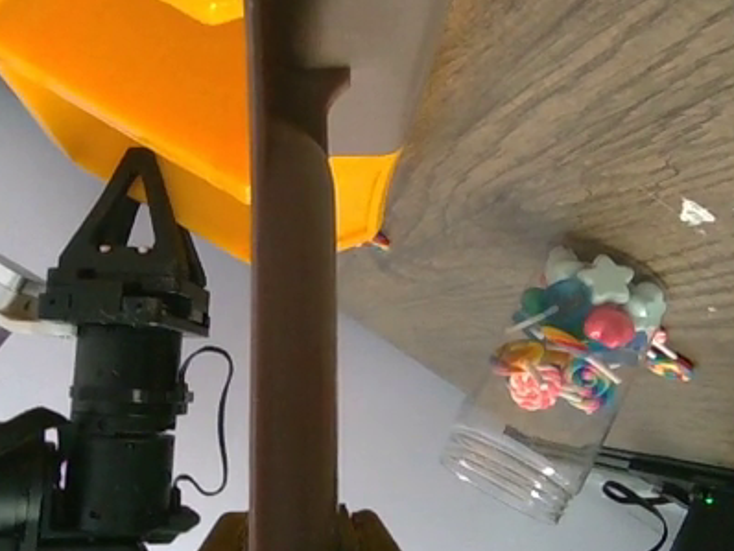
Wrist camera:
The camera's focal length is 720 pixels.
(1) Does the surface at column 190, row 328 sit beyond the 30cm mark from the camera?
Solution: Yes.
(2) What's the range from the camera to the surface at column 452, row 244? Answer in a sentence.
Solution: In camera coordinates, the surface at column 452, row 244 has a depth of 44cm.
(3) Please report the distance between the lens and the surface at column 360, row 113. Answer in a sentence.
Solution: The camera depth at the surface at column 360, row 113 is 10cm.
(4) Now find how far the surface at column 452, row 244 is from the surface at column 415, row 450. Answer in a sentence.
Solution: The surface at column 415, row 450 and the surface at column 452, row 244 are 45cm apart.
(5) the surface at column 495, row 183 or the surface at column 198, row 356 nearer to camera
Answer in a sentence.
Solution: Between the surface at column 495, row 183 and the surface at column 198, row 356, the one closer to the camera is the surface at column 495, row 183.
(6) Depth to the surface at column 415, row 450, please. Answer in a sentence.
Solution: The distance from the camera to the surface at column 415, row 450 is 84cm.
